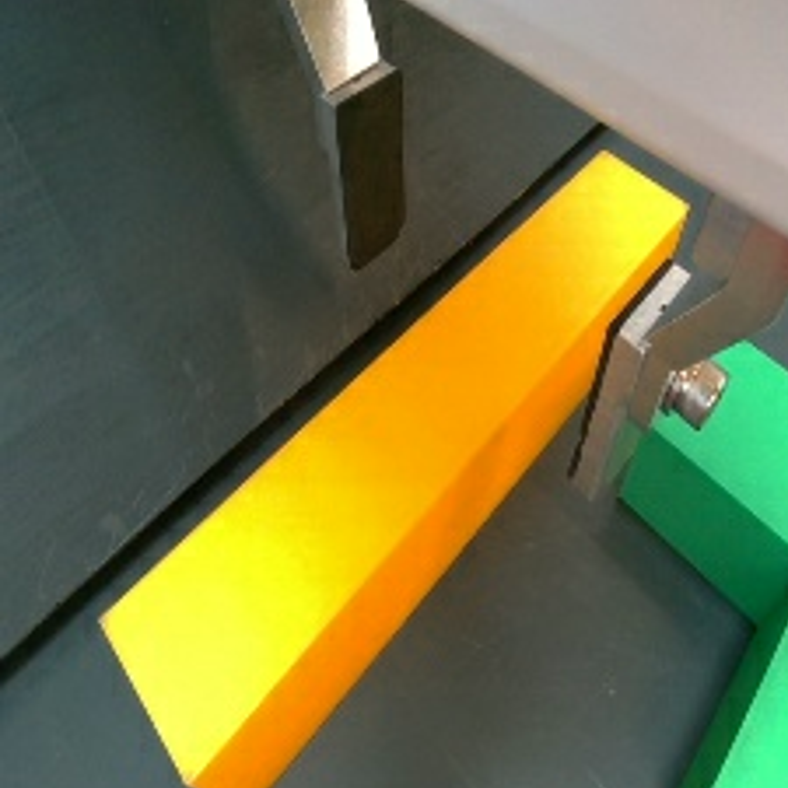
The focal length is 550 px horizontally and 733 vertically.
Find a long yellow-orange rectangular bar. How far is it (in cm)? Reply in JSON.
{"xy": [250, 632], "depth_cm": 12.0}
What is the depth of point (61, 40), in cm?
14.7
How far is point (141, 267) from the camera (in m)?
0.160
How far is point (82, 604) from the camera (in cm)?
16.1
